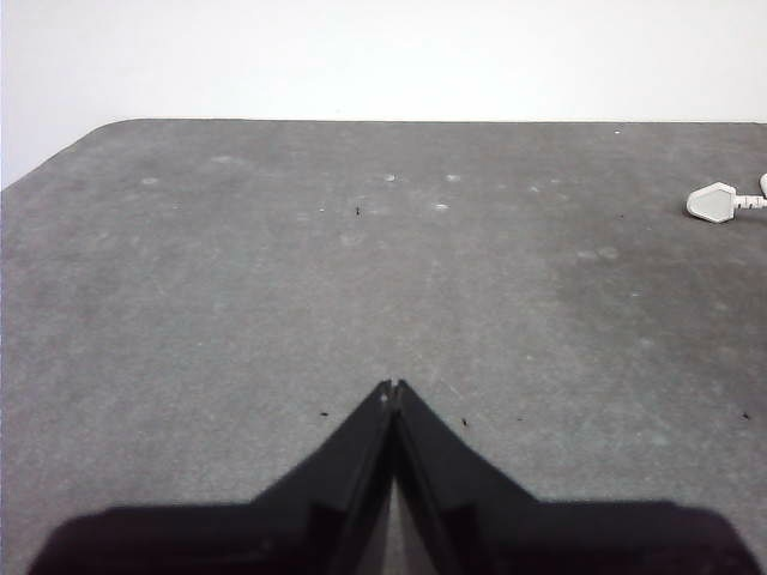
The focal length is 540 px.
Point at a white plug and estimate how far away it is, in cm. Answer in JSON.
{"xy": [714, 203], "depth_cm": 46.4}
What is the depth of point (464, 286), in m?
0.378
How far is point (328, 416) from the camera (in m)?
0.276
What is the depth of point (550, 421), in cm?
27.6
